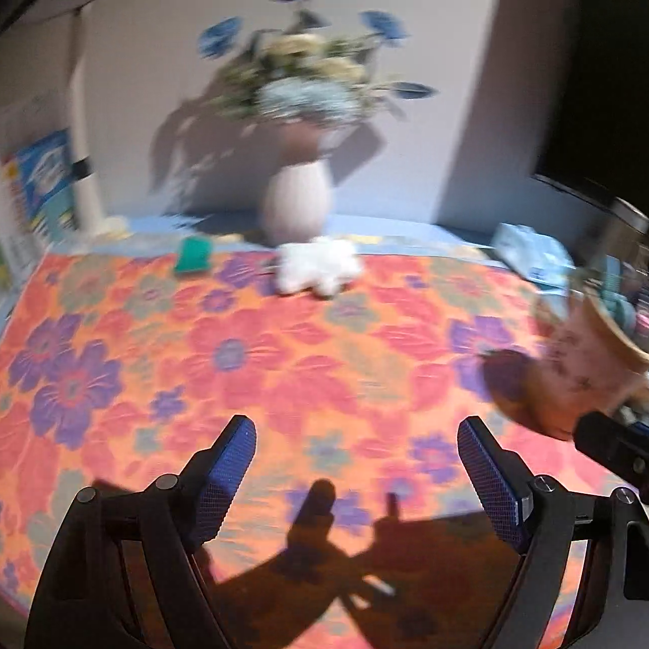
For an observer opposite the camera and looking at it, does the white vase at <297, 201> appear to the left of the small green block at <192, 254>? yes
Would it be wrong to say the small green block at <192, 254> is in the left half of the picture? no
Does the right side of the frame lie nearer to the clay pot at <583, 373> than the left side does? yes
